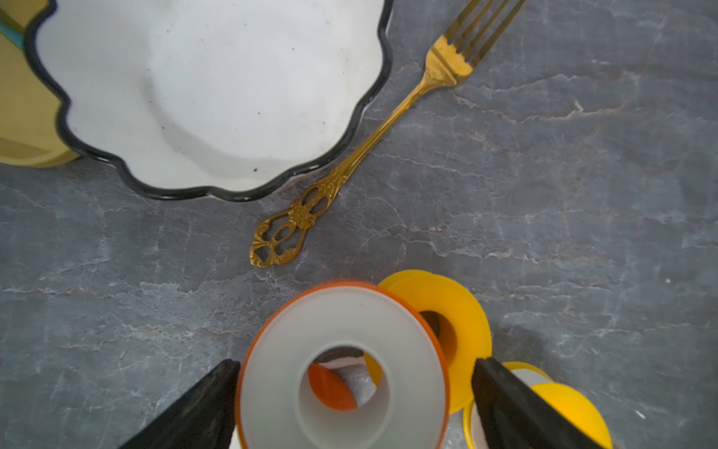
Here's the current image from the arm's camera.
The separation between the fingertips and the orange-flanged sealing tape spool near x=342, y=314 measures 2.4 centimetres.
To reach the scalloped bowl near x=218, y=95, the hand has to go left.
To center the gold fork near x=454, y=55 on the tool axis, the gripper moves 5.7 centimetres right and 10.5 centimetres up.
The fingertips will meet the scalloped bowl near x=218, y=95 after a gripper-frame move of 7.3 centimetres left, 8.6 centimetres up and 8.5 centimetres forward.
